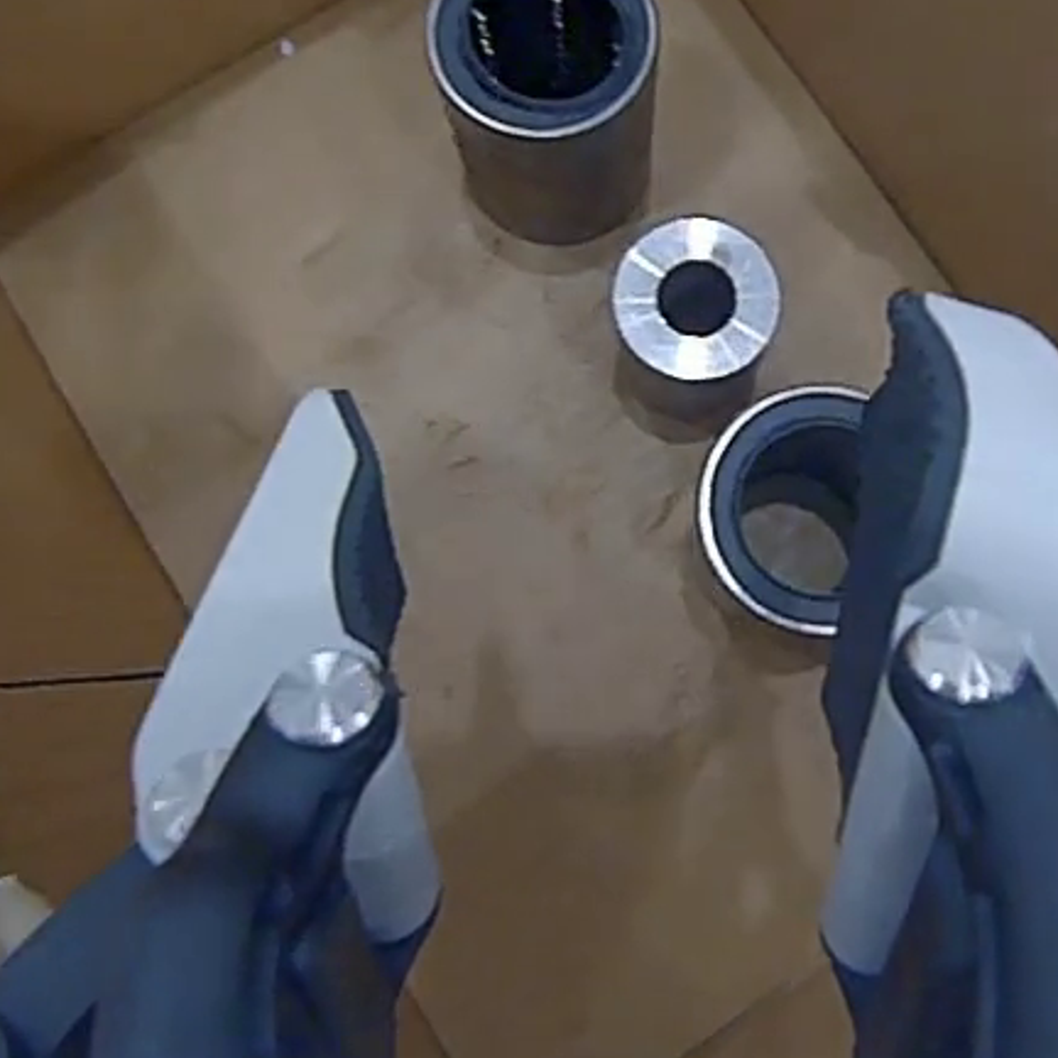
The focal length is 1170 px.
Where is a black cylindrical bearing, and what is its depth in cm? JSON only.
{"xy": [544, 30], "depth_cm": 28.1}
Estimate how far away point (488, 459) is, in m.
0.305
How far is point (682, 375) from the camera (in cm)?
26.0
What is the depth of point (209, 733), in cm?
8.9
